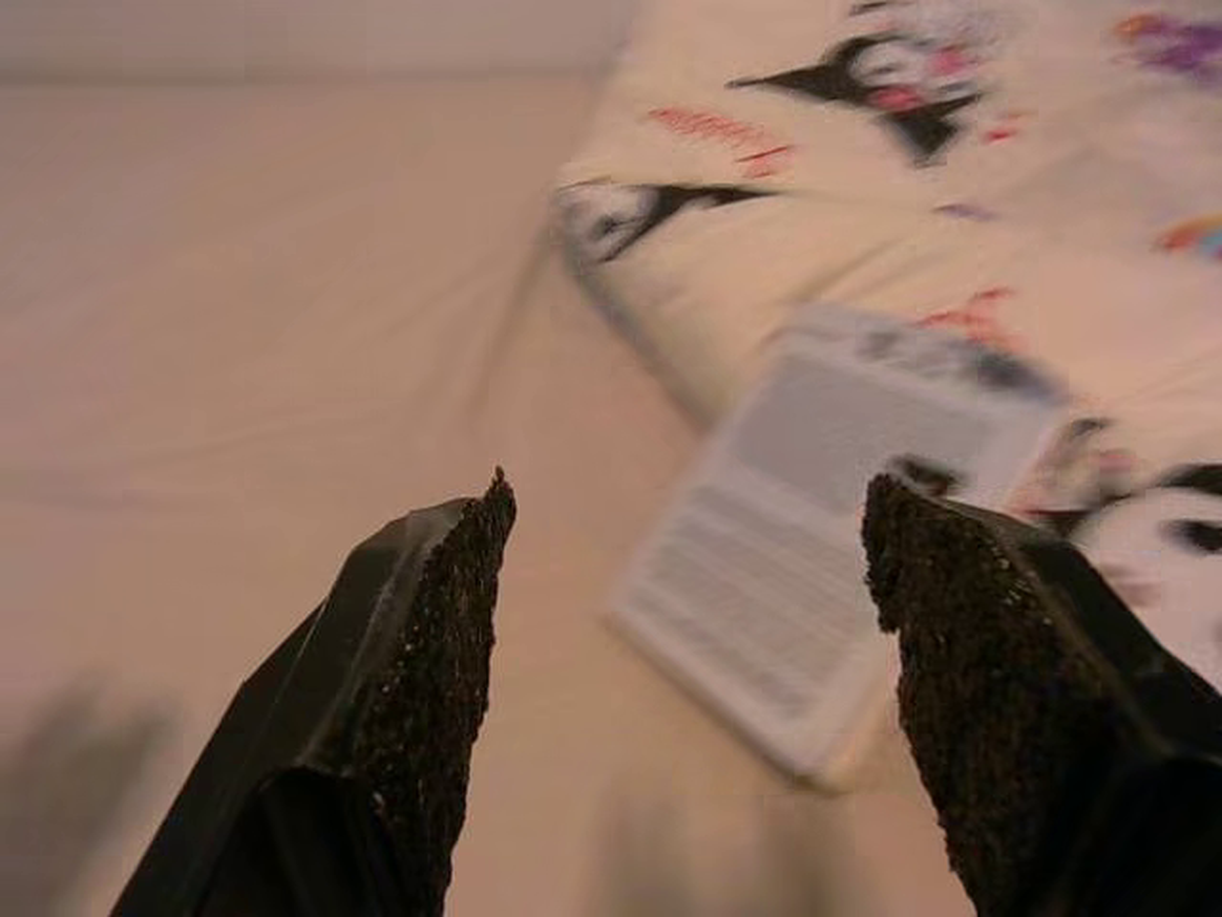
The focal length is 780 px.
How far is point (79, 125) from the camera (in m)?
0.85
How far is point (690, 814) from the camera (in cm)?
32.0
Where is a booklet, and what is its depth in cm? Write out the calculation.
Position in the image: (745, 597)
Edge pixels: (718, 709), (942, 331)
Size in pixels = sqrt((942 - 718)^2 + (709 - 331)^2) = 439 px
Actual size ≈ 19.4 cm
Distance = focal length * actual size / size in pixels = 780 * 19.4 / 439 = 34.5 cm
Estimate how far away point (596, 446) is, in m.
0.46
